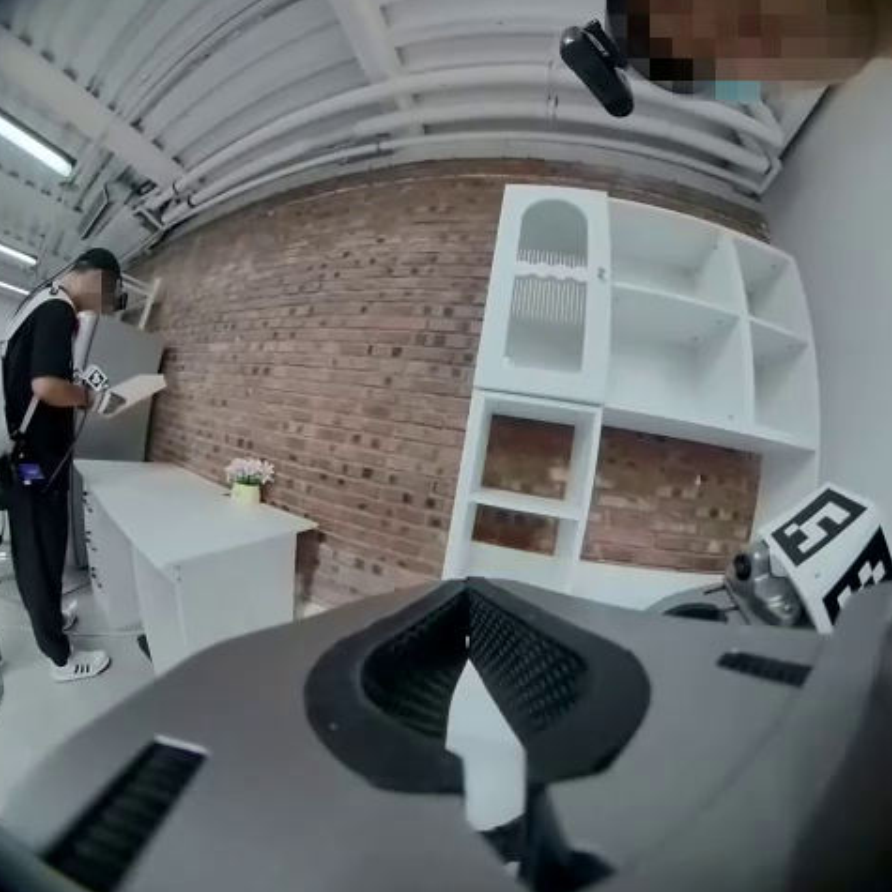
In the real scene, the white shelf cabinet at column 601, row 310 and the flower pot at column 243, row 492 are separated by 137.5 centimetres, point to point.
